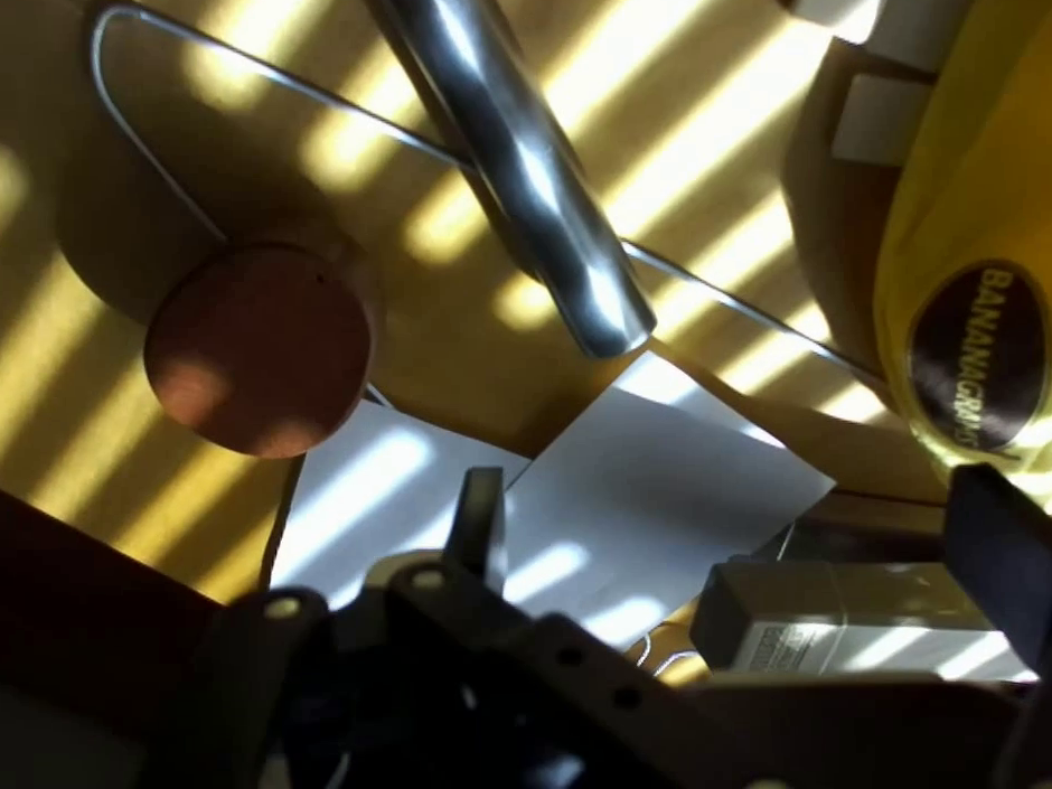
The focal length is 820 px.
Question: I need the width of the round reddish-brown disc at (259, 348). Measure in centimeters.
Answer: The round reddish-brown disc at (259, 348) is roughly 5.1 centimeters across.

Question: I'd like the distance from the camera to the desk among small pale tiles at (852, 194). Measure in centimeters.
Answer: The z-distance from the camera to the desk among small pale tiles at (852, 194) is 20.3 centimeters.

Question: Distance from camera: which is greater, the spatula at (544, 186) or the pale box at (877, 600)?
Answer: In this photo, of the spatula at (544, 186) and the pale box at (877, 600), the more distant one is the pale box.

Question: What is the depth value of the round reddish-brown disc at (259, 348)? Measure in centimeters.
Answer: Looking through the camera, the round reddish-brown disc at (259, 348) is about 20.4 centimeters away.

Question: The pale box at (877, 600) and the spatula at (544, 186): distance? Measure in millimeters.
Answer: The Euclidean distance from the pale box at (877, 600) to the spatula at (544, 186) measures 146 millimeters.

